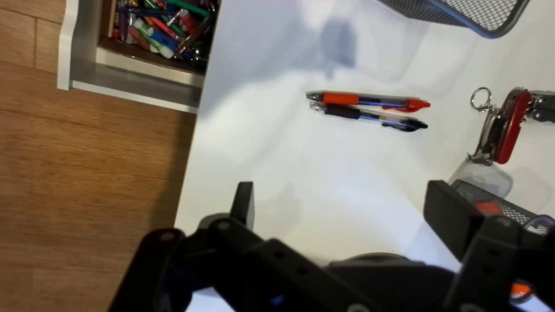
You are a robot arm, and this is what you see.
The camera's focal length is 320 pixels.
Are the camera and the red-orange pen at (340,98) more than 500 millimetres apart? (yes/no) no
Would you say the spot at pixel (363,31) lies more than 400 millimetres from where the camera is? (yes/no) no
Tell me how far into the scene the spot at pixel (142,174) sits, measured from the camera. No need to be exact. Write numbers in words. one thousand ninety-three millimetres
